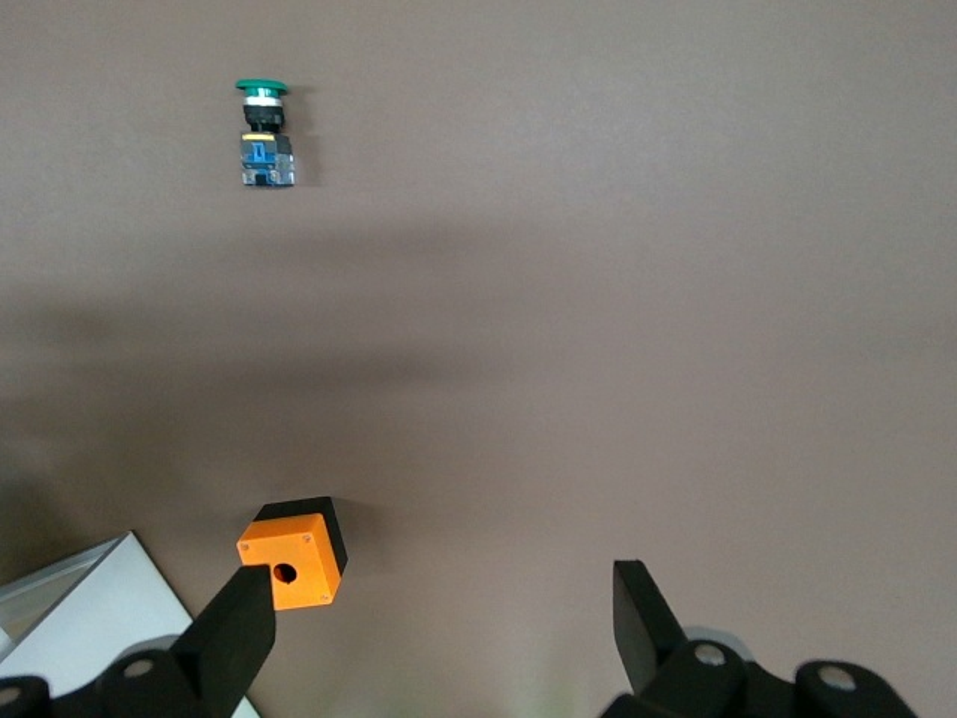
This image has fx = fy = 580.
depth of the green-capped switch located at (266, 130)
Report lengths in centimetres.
That's 45.7 cm.
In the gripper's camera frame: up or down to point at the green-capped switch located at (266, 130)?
Up from the camera's view.
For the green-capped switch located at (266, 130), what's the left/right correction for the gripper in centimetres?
15.7 cm left, approximately.
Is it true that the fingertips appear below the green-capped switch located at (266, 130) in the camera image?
Yes.
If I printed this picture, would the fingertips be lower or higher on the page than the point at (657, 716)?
In the picture, the fingertips appear higher than the point at (657, 716).
